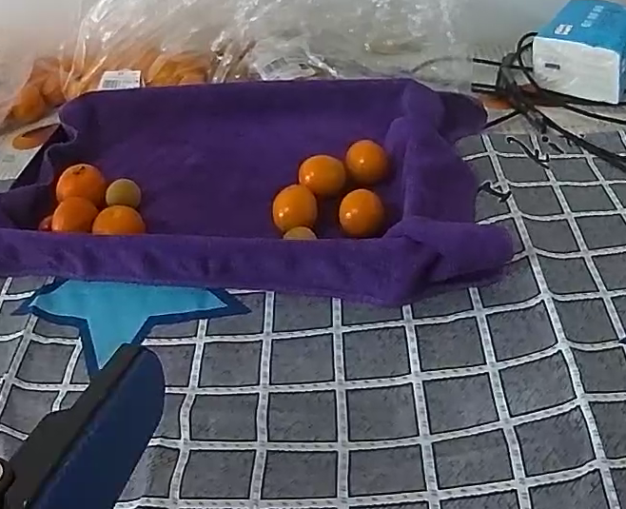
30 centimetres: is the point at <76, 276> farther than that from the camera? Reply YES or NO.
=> YES
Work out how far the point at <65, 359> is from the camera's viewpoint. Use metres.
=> Estimated at 0.352 metres.
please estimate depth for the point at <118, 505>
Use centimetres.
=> Looks like 27.5 centimetres.
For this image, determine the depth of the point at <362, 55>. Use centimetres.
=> Roughly 55.0 centimetres from the viewpoint.
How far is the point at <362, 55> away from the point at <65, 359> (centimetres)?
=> Straight line: 39.0 centimetres.
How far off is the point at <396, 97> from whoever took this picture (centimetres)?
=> Looks like 48.2 centimetres.
